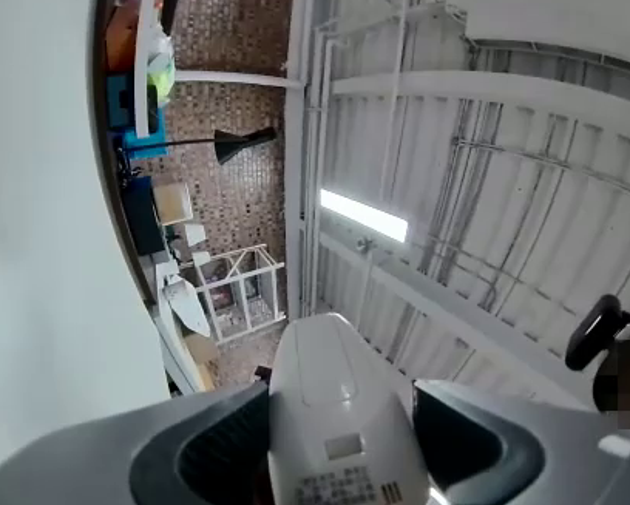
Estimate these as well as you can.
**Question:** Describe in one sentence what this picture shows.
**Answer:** A sideways wrist-camera view of an industrial-style room, with a pale gripper at the bottom, a white ceiling with beams and pipes, a brick wall, and assorted furniture and clutter.

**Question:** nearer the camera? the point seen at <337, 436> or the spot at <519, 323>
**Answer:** point seen at <337, 436>

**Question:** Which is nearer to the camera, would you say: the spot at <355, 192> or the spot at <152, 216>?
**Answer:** spot at <152, 216>

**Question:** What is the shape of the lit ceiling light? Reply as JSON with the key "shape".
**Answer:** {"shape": "long rectangle"}

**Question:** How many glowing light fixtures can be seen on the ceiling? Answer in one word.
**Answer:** One

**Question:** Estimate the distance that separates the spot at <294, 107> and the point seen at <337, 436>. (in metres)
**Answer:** 3.45

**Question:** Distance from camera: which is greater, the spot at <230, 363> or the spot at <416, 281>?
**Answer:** spot at <230, 363>

